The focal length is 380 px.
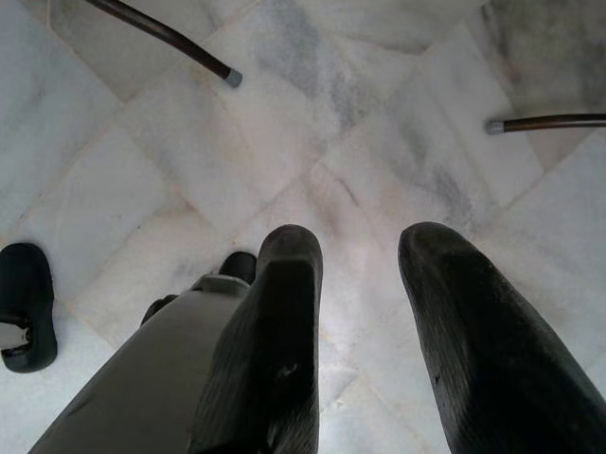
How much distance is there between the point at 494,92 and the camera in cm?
68.8

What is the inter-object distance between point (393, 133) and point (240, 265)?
13.37 inches

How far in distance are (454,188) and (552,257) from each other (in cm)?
22.3

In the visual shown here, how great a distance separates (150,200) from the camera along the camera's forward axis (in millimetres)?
601

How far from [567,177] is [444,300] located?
0.802 meters

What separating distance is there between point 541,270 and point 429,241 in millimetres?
730

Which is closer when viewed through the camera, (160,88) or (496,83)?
(160,88)

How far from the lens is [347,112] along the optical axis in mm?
647

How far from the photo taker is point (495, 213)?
26.88 inches

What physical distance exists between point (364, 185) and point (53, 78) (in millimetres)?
508

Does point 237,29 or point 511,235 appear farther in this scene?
point 511,235

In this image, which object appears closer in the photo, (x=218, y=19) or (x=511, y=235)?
(x=218, y=19)

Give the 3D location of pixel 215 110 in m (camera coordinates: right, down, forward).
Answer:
(-0.138, -0.180, 0.614)

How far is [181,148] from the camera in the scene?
0.607 meters

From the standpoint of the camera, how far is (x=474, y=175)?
2.245ft

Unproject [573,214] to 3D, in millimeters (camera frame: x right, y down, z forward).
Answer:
(503, -17, 711)

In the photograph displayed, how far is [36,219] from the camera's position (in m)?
0.580

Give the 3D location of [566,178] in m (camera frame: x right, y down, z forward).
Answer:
(0.492, -0.083, 0.713)

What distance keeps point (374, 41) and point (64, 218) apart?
57.6cm

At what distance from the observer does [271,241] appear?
9.5 cm

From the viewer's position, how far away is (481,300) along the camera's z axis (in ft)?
0.209
